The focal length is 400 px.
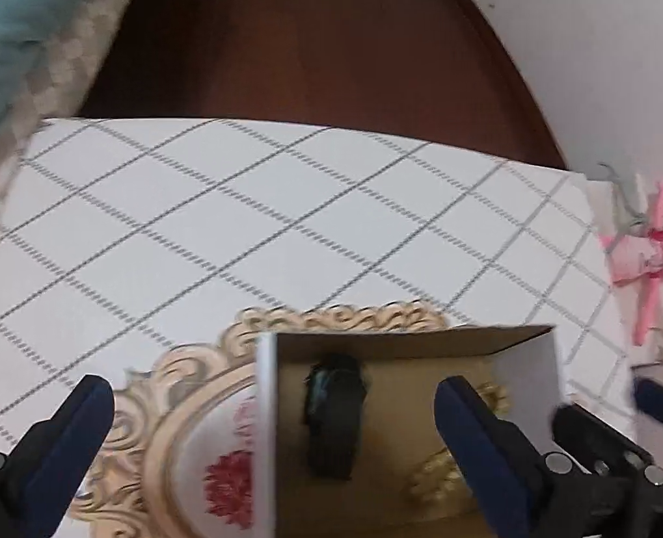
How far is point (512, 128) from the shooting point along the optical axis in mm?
1131

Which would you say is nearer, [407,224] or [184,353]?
[184,353]

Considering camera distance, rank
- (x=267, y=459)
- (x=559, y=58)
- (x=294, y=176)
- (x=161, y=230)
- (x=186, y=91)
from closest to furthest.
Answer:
1. (x=267, y=459)
2. (x=161, y=230)
3. (x=294, y=176)
4. (x=186, y=91)
5. (x=559, y=58)

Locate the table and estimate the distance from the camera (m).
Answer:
(269, 225), 0.276 m

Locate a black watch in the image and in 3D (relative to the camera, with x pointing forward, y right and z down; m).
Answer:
(332, 417), at (0.185, 0.002, 0.072)

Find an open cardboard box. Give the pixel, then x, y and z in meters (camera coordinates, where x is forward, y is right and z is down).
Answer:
(269,446), at (0.157, -0.024, 0.076)

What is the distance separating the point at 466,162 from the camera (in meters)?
0.351

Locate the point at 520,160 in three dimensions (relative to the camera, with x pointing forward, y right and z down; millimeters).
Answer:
(1078, 577, -317)

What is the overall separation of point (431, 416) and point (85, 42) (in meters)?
0.497

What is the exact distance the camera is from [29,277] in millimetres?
216

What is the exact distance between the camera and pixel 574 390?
290 mm

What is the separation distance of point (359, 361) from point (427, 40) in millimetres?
1322

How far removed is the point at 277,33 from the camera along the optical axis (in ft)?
3.388

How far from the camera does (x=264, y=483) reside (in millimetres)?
150

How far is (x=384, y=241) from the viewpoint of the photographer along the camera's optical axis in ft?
0.967

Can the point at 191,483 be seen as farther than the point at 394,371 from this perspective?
No

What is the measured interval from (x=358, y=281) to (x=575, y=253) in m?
0.240

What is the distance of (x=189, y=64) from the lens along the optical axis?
908 millimetres

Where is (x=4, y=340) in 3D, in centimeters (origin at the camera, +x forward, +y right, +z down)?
(19.6, -21.3, 4.9)

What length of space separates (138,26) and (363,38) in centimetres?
69.7
